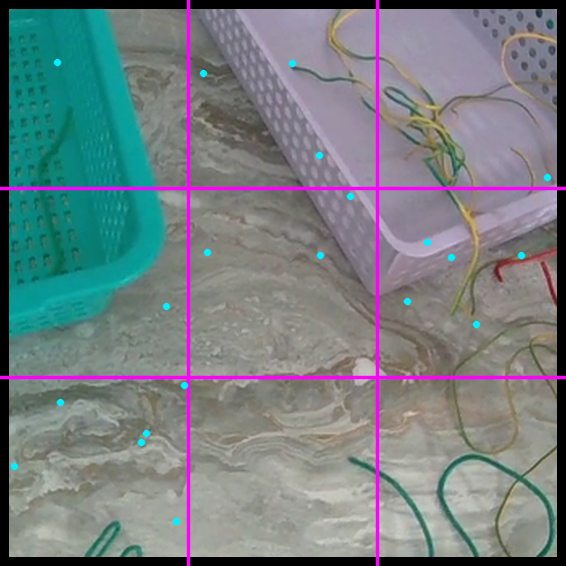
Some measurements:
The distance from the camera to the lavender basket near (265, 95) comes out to 47.0 cm.
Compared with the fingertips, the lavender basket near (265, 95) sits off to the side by 3.5 cm left.
